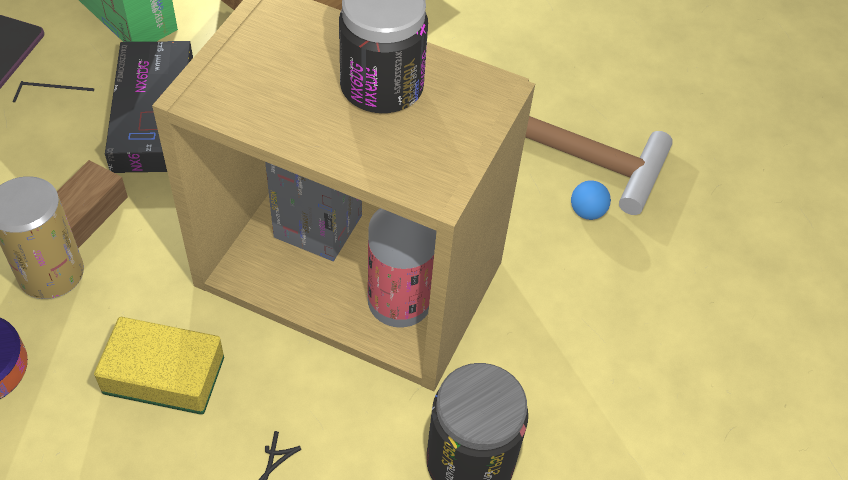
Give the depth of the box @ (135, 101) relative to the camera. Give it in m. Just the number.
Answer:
1.184
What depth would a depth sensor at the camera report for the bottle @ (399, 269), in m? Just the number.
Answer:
0.969
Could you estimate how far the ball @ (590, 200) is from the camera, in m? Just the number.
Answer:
1.129
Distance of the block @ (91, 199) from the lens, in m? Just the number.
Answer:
1.100
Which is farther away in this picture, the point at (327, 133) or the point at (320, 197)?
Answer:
point at (320, 197)
